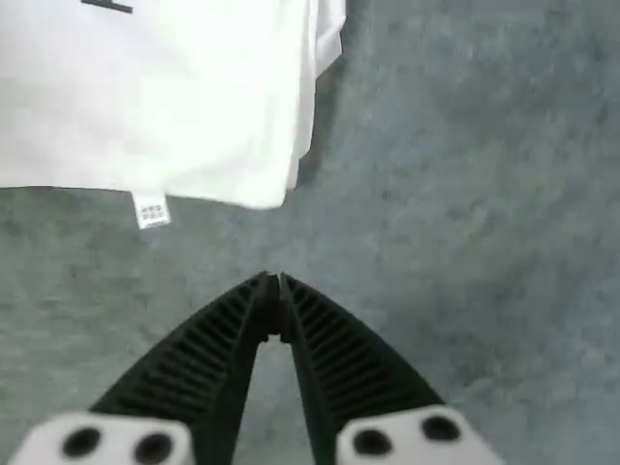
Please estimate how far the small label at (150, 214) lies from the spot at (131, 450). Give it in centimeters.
A straight line from the small label at (150, 214) to the spot at (131, 450) would be 16.9 cm long.

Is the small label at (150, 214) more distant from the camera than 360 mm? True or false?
False

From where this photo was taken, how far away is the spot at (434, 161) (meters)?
Looking through the camera, the spot at (434, 161) is about 0.219 m away.

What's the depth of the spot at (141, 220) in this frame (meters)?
Seen from the camera, the spot at (141, 220) lies at a depth of 0.226 m.

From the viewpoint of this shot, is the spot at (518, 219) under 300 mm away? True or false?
True

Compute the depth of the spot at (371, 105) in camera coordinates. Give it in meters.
The camera sees the spot at (371, 105) at a depth of 0.209 m.

